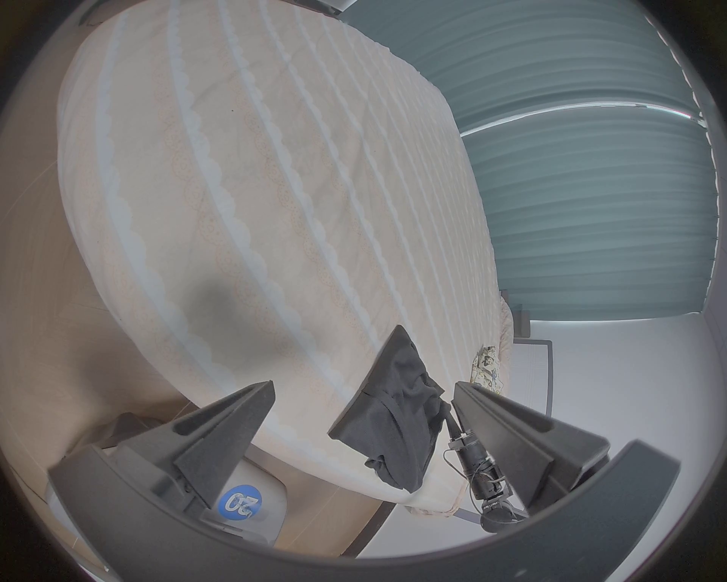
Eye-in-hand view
which one is more distant the surface at (334, 198) or the surface at (372, 370)
the surface at (372, 370)

How far is the surface at (511, 329) from where the picture was taken in centimetres?
126.4 centimetres

Which has the larger distance to the camera, the surface at (344, 394) or the surface at (480, 279)?
the surface at (480, 279)

Need depth of the surface at (303, 179) from the camera. Report lengths in centimetres.
18.3 centimetres

